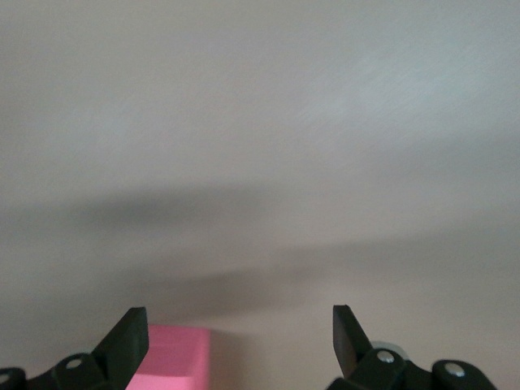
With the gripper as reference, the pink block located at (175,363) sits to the left.
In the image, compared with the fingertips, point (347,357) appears lower.
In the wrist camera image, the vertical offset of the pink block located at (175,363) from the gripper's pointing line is 68 mm down.
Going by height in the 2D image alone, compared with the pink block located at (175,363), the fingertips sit higher.
